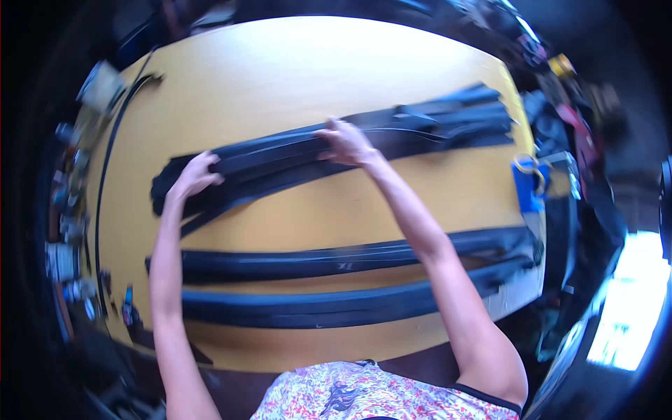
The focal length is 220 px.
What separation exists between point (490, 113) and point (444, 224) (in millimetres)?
495

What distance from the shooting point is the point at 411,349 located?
0.57 meters

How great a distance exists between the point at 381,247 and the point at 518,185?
2.031 feet

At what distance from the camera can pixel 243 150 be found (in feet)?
1.49

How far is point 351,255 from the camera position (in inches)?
20.17

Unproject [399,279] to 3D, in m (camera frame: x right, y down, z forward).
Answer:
(0.131, 0.173, 0.515)

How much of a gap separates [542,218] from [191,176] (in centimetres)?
127.5

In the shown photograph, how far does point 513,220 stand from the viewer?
0.65 metres

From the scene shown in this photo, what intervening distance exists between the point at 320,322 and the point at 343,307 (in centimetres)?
9.4

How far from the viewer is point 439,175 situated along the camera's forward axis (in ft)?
1.97

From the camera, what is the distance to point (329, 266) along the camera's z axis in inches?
20.13

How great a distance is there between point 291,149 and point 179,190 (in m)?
0.27

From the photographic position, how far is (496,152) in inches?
24.91

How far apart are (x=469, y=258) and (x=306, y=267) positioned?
1.542ft

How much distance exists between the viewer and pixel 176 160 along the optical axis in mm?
452

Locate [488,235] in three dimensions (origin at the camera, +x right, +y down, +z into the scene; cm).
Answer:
(46.8, 8.3, 60.2)

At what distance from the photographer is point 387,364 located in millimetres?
1147

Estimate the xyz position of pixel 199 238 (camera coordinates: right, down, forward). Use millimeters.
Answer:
(-389, 72, 463)
